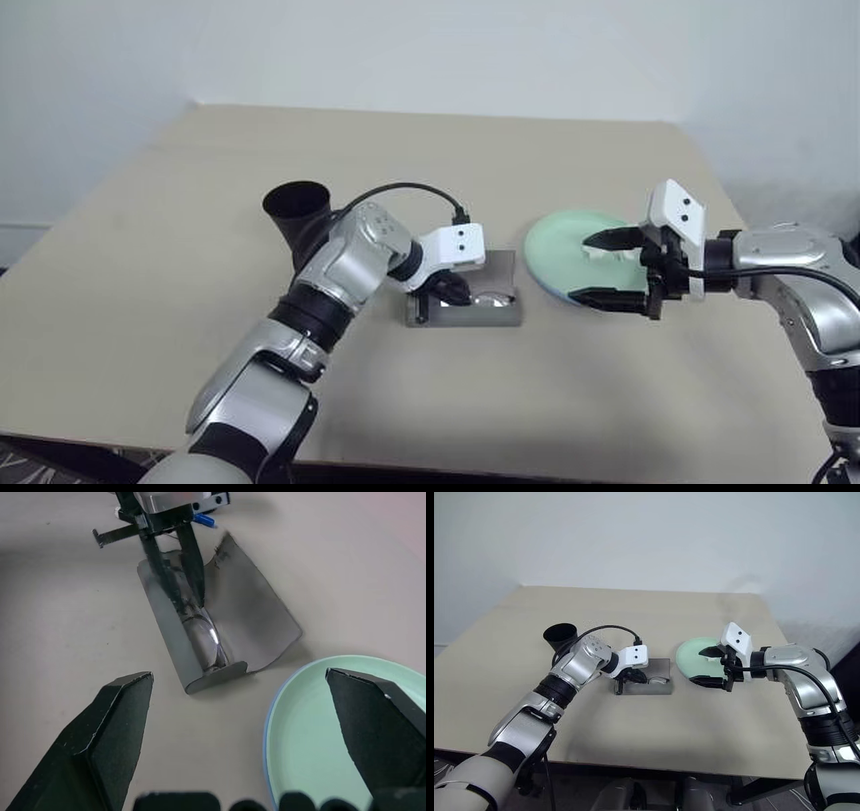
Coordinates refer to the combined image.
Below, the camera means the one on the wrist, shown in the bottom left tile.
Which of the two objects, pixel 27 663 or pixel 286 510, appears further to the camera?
pixel 286 510

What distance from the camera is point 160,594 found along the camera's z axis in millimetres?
237

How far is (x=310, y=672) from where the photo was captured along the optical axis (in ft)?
0.724

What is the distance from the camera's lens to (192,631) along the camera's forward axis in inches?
9.45

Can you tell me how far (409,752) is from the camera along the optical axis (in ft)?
0.212

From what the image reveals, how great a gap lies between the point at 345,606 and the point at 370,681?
0.246 meters

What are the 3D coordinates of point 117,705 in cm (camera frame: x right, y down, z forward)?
(-2.6, 1.5, 7.3)

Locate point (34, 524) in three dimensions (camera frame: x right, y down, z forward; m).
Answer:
(-0.197, -0.143, 0.291)

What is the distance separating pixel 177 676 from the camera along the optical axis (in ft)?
0.717

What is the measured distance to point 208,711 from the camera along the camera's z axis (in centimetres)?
20.5

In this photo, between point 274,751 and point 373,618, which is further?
point 373,618

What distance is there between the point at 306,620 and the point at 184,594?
0.429 feet

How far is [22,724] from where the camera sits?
0.606ft

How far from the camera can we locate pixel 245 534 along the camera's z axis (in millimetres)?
337

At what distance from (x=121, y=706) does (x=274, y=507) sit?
0.401 m

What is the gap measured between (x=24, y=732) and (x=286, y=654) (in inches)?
8.64

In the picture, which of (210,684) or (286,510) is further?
(286,510)

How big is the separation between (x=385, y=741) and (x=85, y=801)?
7.9 centimetres

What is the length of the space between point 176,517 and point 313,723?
0.635ft

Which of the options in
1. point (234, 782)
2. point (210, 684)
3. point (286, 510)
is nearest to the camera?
point (234, 782)

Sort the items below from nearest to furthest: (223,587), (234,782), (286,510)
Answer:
1. (234,782)
2. (223,587)
3. (286,510)

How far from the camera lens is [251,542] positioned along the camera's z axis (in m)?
0.331

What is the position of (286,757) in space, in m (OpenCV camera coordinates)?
(0.058, 0.079, 0.195)
